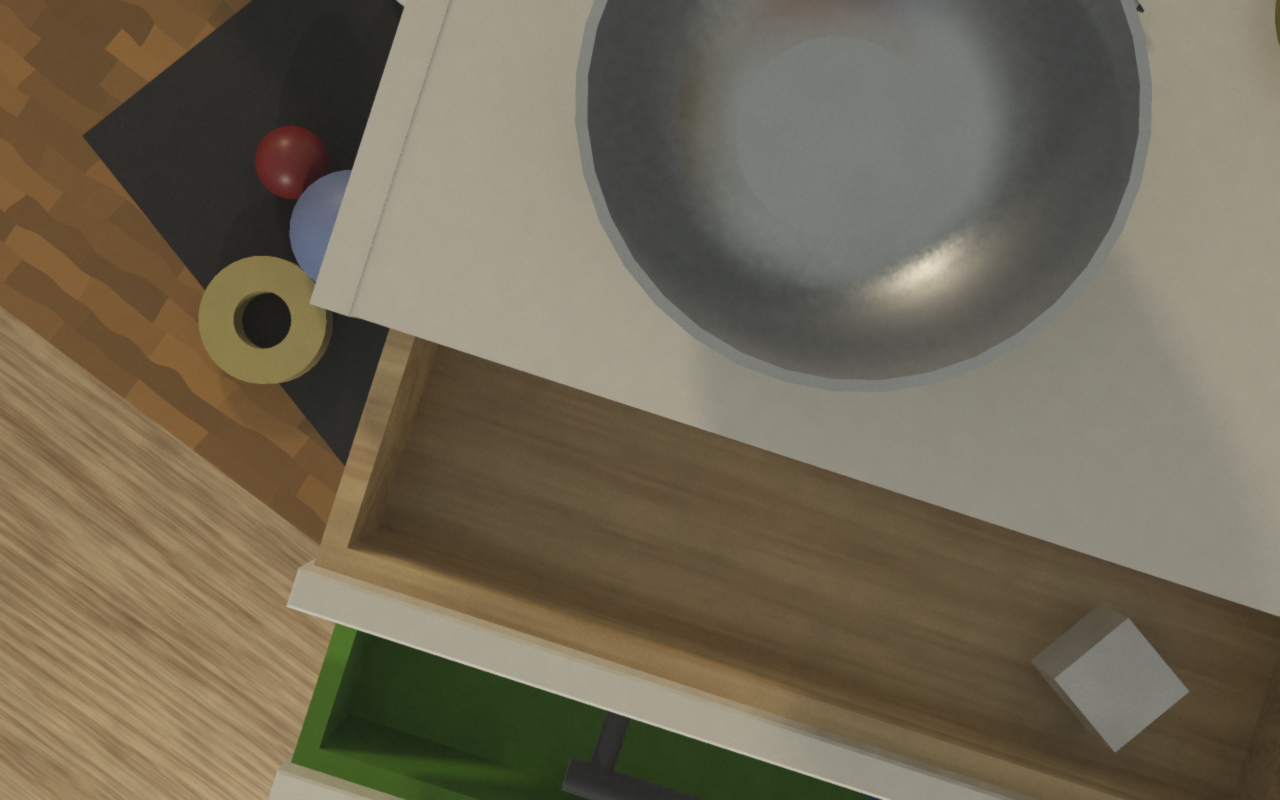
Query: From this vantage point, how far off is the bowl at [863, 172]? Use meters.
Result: 0.437 m.
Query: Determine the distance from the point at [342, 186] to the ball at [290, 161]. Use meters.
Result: That's roughly 0.040 m.
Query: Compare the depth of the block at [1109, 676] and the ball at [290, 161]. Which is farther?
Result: The ball, by depth.
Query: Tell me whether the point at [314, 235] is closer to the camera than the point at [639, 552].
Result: nope
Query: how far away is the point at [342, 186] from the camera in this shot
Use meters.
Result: The camera is 0.820 m from the point at [342, 186].
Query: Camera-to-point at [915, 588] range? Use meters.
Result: The depth is 0.525 m.
